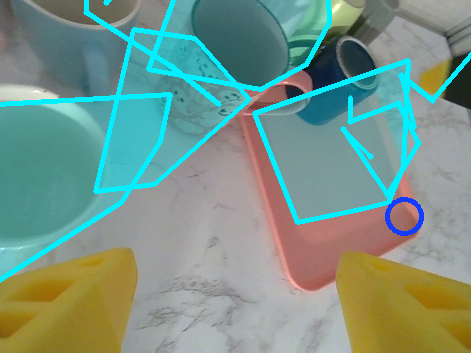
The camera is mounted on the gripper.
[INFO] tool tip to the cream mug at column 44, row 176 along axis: 134 millimeters
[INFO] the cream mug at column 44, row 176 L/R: Left
